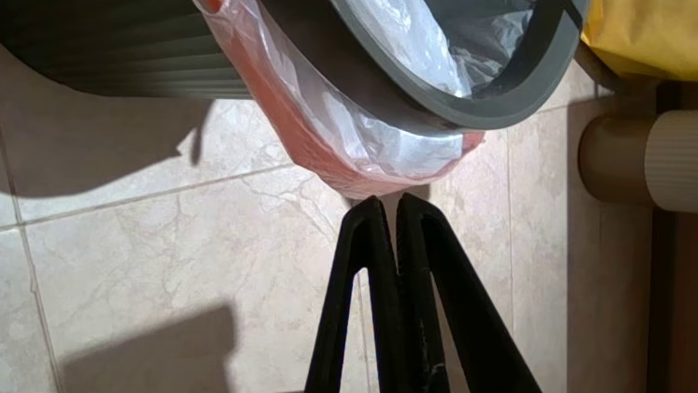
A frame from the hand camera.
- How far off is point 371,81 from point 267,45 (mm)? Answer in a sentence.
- The distance separating point 267,45 and point 371,81 is roughly 33mm.
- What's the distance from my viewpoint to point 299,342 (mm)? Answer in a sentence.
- By my estimate, point 299,342 is 567mm from the camera.
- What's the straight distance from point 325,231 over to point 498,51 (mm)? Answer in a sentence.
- The direct distance between point 325,231 and point 498,51 works out to 303mm.
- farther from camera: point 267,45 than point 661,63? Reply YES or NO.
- NO
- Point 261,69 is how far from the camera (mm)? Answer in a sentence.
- From the lens, point 261,69 is about 185mm away.
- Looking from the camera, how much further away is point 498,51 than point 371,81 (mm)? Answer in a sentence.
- Behind point 371,81, at a greater camera distance, sits point 498,51, by 131mm.
